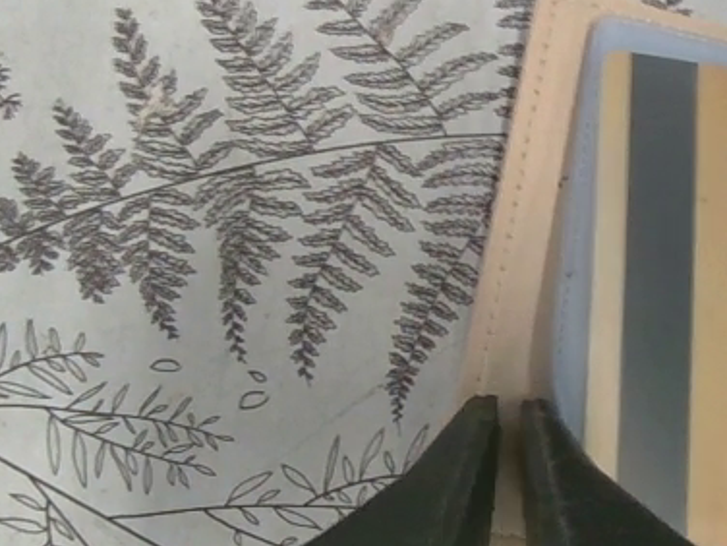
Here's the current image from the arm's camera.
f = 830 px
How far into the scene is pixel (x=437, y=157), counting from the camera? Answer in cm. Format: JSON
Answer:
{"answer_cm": 15.8}
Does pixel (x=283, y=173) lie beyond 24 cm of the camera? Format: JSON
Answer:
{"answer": false}
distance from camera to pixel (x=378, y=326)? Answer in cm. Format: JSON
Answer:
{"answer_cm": 15.5}
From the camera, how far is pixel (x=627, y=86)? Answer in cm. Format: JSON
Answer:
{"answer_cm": 14.6}
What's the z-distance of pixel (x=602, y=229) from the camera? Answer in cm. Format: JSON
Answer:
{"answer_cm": 14.3}
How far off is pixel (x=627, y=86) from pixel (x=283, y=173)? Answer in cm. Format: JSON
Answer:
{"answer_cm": 6.5}
